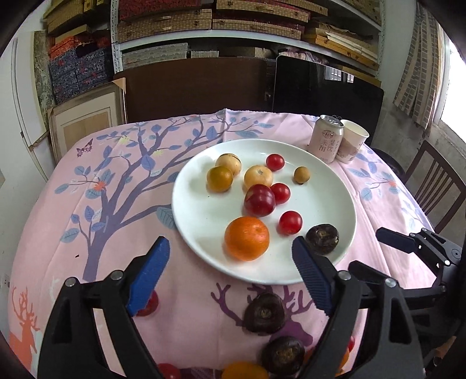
Operator: The gripper's maximum opening is 4 in. Is the orange at pixel <247, 238> narrow enough to go between the fingers?
Robot: Yes
Operator: In terms of the image's left and right, which way does the can go to reach the orange at pixel <247, 238>?
Robot: Left
Operator: Does the paper cup need to move down or up in the image so that it reaches the orange at pixel <247, 238>?
Robot: Down
Operator: Is the orange at pixel <247, 238> to the left or right of the paper cup in the image?
Robot: Left
